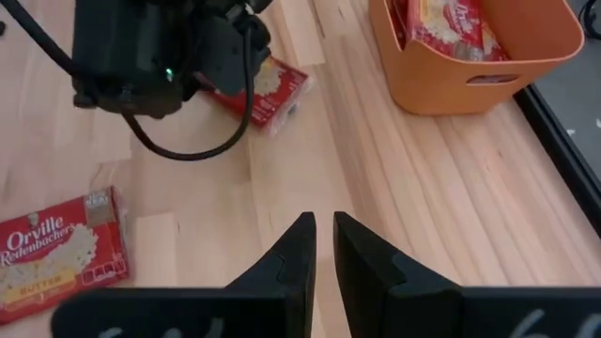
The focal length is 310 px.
<question>Let me know the depth of the bag at <451, 23>. (Unit: cm) Digits only.</question>
<answer>38.4</answer>
<question>Length of the straight line joining the basket at <488, 65> and the spot at <421, 121>? (Unit: cm) Digits only.</question>
<answer>11.5</answer>
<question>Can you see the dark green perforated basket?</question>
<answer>no</answer>
